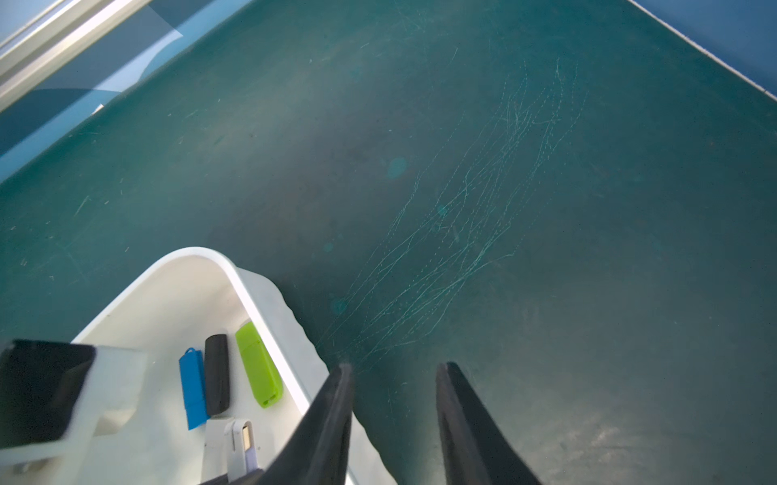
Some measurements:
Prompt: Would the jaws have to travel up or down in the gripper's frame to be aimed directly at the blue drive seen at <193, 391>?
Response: down

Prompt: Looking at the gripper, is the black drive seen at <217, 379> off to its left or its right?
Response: left

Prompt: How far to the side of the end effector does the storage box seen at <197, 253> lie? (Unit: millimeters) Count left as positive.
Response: +133

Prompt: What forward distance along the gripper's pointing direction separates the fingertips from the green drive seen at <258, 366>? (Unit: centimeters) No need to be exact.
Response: 8

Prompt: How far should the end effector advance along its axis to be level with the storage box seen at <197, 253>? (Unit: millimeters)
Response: 99

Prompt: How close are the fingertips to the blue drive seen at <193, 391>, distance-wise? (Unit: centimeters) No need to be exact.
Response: 21

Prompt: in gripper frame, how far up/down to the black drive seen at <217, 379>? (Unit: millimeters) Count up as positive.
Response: -106

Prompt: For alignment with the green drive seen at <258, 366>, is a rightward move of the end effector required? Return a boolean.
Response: false

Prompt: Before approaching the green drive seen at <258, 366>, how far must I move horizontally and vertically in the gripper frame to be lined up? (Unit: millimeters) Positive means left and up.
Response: [+101, -92]

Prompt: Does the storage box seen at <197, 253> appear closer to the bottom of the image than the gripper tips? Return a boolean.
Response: false

